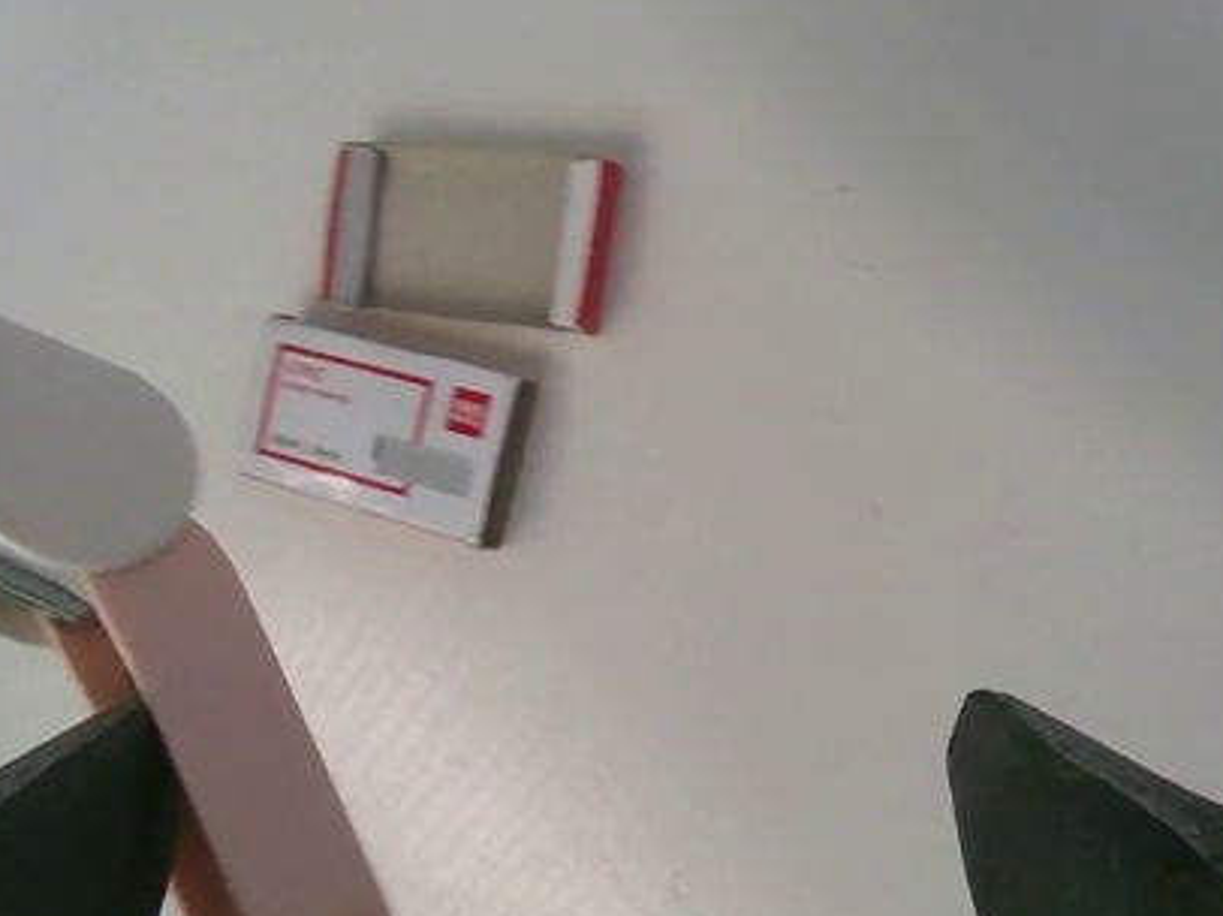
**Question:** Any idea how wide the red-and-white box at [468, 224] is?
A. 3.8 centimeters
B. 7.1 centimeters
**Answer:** A

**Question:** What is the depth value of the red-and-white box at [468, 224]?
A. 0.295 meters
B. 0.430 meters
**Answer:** A

